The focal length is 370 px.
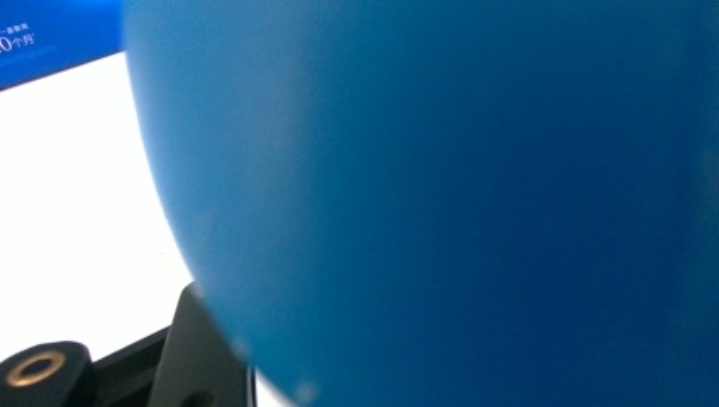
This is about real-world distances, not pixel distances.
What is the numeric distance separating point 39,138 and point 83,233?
0.357 ft

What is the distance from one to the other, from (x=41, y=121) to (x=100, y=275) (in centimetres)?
16.4

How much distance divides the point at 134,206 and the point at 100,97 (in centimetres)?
13.4

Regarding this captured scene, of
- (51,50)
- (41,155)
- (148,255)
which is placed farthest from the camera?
(51,50)

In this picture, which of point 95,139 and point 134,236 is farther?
point 95,139

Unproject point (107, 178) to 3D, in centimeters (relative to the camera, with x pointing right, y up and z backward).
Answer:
(-15.8, 1.5, -23.0)

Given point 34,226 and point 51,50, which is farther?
point 51,50

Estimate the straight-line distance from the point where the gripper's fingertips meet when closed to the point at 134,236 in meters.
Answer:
0.16

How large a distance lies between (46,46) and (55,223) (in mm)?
184

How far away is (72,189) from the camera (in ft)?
0.74

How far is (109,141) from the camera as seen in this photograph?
25.4cm

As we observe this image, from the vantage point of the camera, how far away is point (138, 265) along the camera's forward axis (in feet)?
0.62

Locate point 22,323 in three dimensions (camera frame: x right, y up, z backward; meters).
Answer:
(-0.156, -0.056, -0.170)

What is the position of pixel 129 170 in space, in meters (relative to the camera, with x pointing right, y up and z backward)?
(-0.147, 0.021, -0.235)

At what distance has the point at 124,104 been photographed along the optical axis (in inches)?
11.17

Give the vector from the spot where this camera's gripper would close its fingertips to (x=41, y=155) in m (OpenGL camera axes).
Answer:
(-0.222, 0.039, -0.133)

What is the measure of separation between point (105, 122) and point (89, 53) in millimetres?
102

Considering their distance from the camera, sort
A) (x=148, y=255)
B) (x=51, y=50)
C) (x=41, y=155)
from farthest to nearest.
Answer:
(x=51, y=50), (x=41, y=155), (x=148, y=255)

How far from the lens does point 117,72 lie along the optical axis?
12.39 inches

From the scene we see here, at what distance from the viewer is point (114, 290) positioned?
180mm

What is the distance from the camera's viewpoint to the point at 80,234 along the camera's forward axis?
0.662 ft

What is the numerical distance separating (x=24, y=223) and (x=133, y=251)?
7.3 centimetres

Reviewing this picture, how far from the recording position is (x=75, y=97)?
0.950 feet

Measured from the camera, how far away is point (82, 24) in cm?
30.5
